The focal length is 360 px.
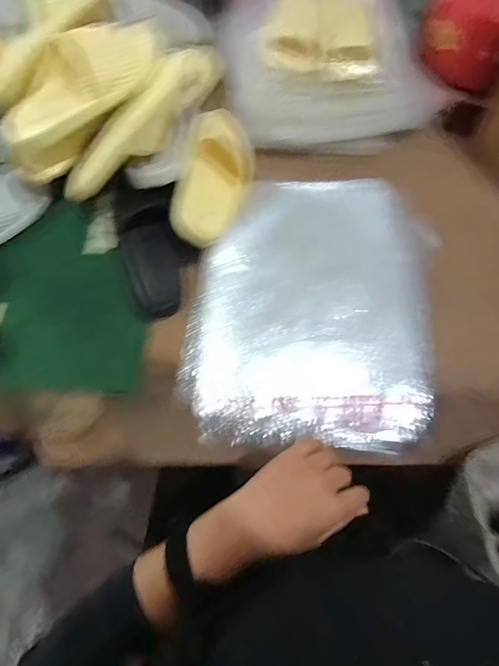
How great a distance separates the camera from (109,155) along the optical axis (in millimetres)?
522

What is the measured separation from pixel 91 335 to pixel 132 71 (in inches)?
14.77

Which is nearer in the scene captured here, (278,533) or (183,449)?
(278,533)

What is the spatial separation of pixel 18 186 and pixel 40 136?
0.11 meters

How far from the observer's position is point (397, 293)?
57.3cm

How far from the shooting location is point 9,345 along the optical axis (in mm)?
537

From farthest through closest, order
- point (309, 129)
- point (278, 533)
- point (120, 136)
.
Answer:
point (309, 129) > point (120, 136) > point (278, 533)

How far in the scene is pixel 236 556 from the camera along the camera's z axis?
0.980 ft

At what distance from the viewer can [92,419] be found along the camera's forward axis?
1.731ft

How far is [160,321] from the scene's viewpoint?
56.4 centimetres

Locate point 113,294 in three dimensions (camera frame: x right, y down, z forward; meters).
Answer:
(-0.210, -0.060, 0.562)

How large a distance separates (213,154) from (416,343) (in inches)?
16.22

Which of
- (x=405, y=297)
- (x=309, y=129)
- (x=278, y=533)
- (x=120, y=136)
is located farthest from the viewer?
(x=309, y=129)

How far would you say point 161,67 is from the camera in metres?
0.51

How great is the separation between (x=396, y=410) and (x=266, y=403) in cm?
17.4

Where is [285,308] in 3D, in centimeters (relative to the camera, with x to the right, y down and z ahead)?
(5.5, -3.7, 55.9)

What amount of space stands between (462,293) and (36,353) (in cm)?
73.0

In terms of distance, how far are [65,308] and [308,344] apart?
370 mm

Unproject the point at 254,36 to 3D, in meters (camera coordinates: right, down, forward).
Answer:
(0.009, -0.576, 0.710)

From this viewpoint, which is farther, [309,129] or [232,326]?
[309,129]

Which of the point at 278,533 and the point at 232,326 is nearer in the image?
the point at 278,533

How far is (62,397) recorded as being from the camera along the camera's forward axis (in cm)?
52.6

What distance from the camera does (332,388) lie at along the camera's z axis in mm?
507
